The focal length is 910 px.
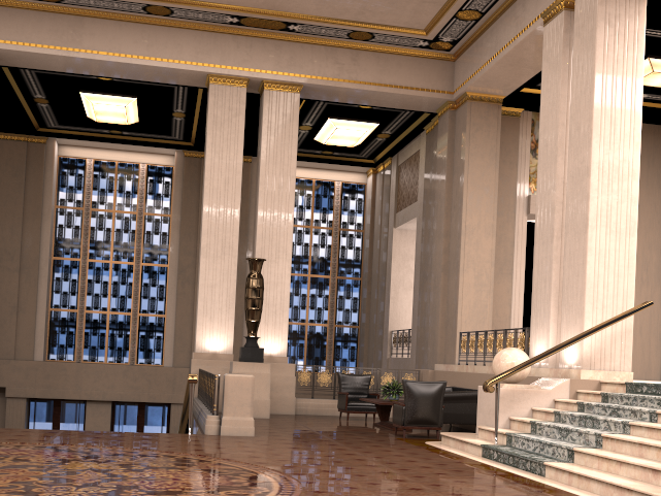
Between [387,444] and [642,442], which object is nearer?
[642,442]

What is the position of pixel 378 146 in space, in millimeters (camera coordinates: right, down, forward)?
(1228, -2525, 23269)

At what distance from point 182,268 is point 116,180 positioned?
295cm

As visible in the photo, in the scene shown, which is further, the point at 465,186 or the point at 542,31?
the point at 465,186

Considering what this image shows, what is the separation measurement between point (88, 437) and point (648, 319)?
12565 mm

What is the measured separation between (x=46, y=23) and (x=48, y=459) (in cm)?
1082

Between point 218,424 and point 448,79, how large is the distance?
31.0ft

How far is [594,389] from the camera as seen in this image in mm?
11534

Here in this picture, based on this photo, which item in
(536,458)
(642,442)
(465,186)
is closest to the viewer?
(642,442)

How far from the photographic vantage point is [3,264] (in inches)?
906

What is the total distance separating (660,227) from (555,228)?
730 centimetres

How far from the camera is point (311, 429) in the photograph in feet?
44.4

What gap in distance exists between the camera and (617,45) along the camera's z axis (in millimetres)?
12146

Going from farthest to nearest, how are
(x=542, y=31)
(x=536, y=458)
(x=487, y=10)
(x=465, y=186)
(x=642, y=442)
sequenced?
1. (x=465, y=186)
2. (x=487, y=10)
3. (x=542, y=31)
4. (x=536, y=458)
5. (x=642, y=442)

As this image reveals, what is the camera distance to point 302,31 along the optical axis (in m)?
17.7

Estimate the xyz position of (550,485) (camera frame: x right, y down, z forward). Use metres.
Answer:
(2.01, 2.17, 8.11)

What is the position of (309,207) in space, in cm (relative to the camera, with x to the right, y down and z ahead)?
(-56, -109, 2530)

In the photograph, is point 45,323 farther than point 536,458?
Yes

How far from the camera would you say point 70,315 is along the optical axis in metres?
23.8

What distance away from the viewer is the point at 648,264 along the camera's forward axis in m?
18.9

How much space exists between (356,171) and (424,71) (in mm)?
7498

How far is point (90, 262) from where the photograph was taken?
2405 cm

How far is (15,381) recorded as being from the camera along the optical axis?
2242cm
